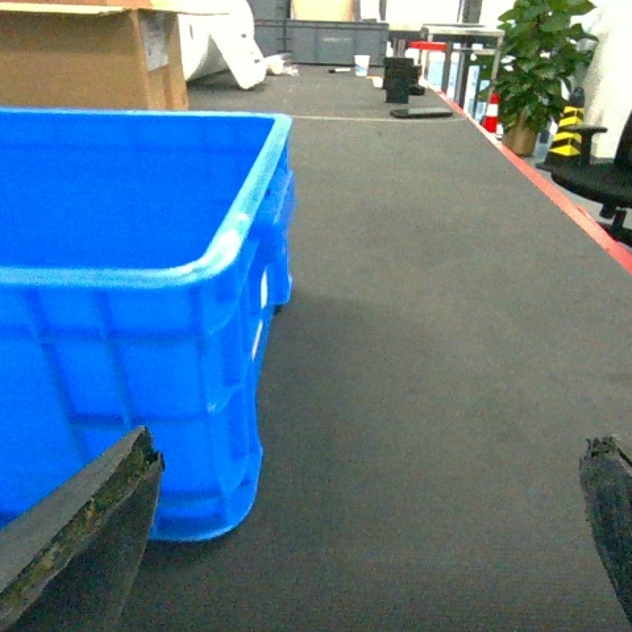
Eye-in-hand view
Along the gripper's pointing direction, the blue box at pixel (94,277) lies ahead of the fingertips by 11.0 cm.
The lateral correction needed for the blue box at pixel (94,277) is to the left.
